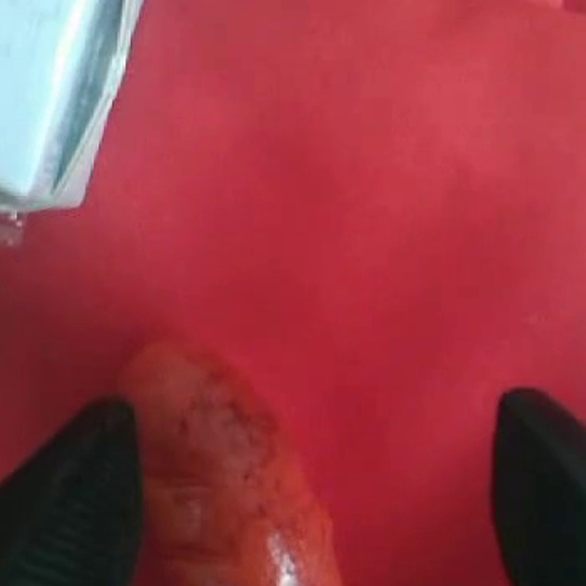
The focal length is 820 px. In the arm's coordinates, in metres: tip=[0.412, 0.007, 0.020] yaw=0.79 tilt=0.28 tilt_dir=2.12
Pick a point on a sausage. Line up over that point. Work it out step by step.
Sausage: at (241, 526)
Where the gripper would land: (300, 398)
Gap right in the picture ≈ -0.010 m
Gap up in the picture ≈ -0.014 m
Picture right, in the arm's axes = (cos(yaw), sin(yaw)) = (cos(0.79), sin(0.79)) = (0.704, 0.710)
Picture up, in the arm's axes = (-sin(yaw), cos(yaw)) = (-0.710, 0.704)
Move = gap right * picture right + gap up * picture up = -0.010 * (0.704, 0.710) + (-0.014) * (-0.710, 0.704) = (0.003, -0.017) m
Target = tip + move = (0.412, 0.007) + (0.003, -0.017) = (0.415, -0.010) m
Length of the move = sqrt(0.003^2 + (-0.017)^2) = 0.017 m
Already lined up (within 0.02 m)? 0.017 < 0.02, so yes
